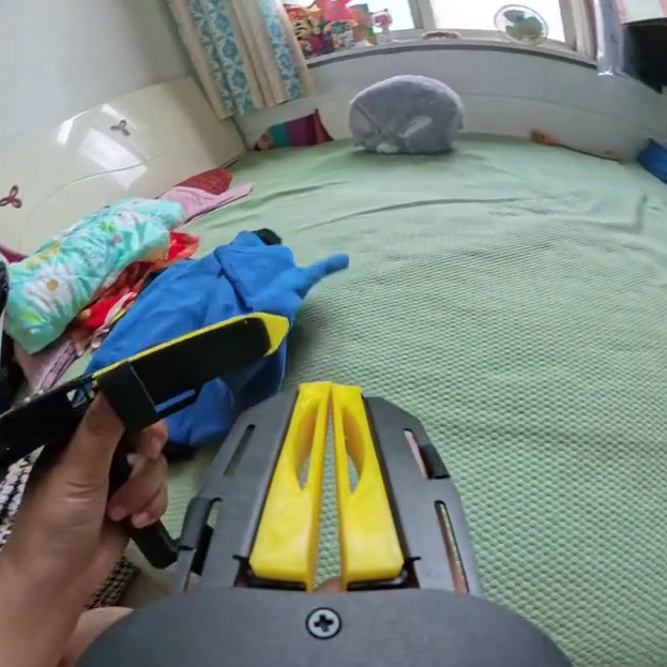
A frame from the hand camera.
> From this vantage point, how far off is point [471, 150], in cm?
Roughly 81.7 centimetres
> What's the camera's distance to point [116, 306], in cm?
Roughly 50.8 centimetres
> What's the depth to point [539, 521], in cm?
Roughly 14.8 centimetres
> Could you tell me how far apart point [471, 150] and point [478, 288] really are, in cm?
Roughly 77.4 centimetres
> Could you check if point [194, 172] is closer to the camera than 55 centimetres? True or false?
False
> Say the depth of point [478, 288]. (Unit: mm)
Roughly 325 millimetres
